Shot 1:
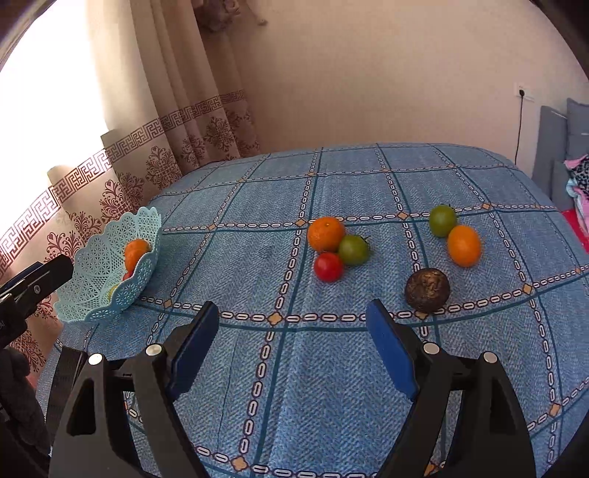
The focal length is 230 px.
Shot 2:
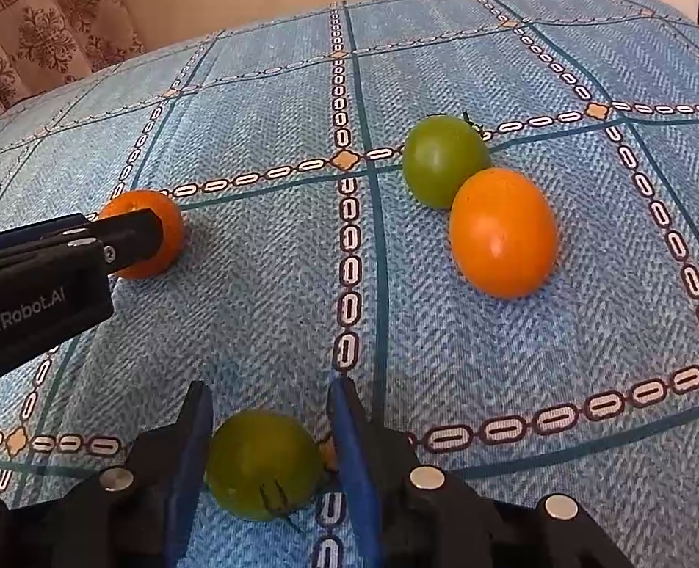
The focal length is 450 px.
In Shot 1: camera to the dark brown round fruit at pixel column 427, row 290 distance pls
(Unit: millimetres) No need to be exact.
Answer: 152
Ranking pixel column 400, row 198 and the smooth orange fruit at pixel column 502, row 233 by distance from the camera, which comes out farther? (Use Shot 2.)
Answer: pixel column 400, row 198
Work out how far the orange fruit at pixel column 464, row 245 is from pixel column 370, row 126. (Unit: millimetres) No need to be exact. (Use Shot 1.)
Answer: 966
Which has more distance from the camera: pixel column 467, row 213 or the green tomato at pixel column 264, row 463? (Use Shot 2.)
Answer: pixel column 467, row 213
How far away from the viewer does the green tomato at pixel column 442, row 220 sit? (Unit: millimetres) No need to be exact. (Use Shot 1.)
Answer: 196
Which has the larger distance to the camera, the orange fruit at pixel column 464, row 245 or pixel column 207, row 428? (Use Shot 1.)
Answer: orange fruit at pixel column 464, row 245
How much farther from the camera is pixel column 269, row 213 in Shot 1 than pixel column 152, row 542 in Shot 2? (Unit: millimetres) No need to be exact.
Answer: 247
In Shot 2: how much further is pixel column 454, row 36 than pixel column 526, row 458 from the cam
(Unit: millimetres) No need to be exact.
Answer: 160
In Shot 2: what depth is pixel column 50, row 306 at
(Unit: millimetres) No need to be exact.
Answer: 75
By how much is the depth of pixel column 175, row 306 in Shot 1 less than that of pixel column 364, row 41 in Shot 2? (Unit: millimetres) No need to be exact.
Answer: 81
